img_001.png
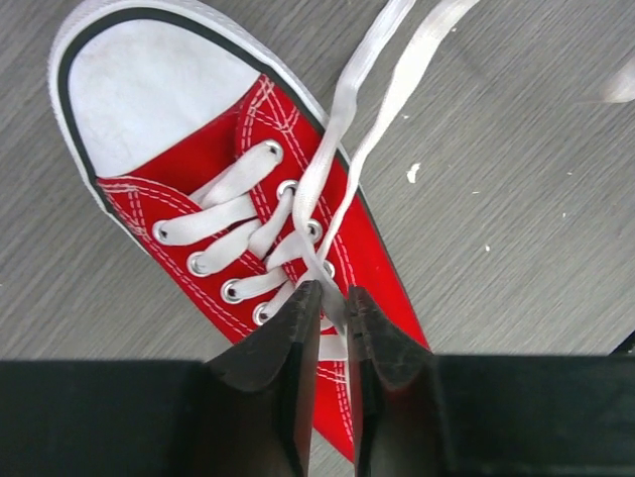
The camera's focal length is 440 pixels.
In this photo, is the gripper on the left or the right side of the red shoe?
right

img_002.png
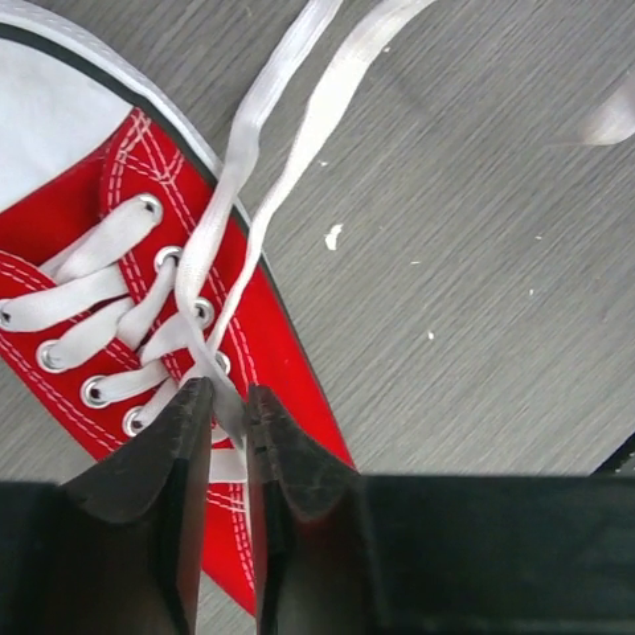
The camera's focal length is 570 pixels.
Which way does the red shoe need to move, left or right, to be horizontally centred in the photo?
right

